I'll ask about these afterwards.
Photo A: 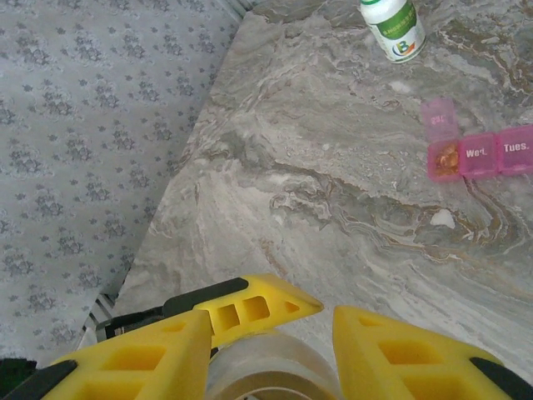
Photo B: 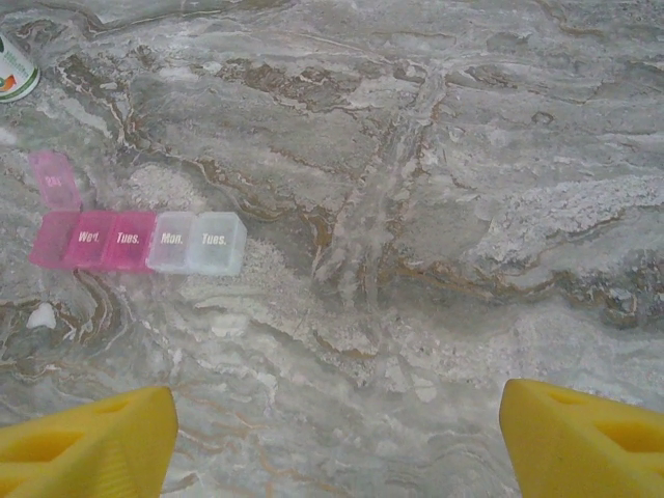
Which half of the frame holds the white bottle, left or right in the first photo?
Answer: right
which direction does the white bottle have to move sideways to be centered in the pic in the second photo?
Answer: right
